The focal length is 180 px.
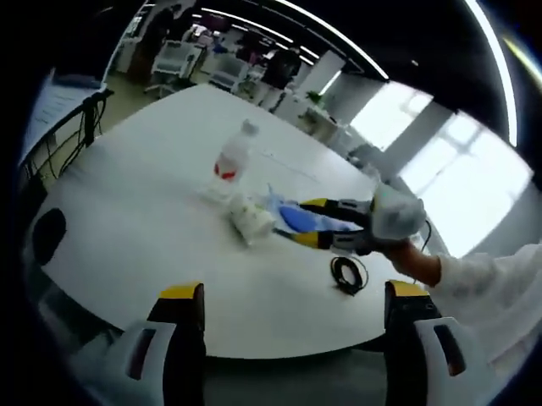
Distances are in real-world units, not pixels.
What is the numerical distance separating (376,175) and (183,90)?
2.163m

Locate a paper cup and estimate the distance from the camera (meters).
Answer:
(253, 218), 0.306 meters

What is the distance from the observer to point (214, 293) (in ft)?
0.756

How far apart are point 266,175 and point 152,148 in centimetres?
33.1

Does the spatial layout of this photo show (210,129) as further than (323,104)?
No

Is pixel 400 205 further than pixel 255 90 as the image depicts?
No

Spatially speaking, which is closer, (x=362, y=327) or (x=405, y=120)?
(x=362, y=327)

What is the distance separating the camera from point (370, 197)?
1.056 meters

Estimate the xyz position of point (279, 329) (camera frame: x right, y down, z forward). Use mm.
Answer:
(-14, 196, 246)

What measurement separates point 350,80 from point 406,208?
6.264 metres

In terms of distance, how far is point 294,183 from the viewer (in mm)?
583

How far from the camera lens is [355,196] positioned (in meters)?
0.872

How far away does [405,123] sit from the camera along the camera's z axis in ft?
8.562

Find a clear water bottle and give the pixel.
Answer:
(233, 161)

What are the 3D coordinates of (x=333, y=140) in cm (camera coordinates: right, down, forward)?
(85.5, -132.0, 320.2)

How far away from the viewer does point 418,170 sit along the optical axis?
87.37 inches

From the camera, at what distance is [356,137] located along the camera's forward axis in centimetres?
359.1

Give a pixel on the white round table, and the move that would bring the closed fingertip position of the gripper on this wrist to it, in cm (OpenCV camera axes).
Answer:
(152, 211), offset (-23.0, -4.6, 11.8)

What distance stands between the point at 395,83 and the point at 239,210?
4785 millimetres

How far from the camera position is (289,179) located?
579mm
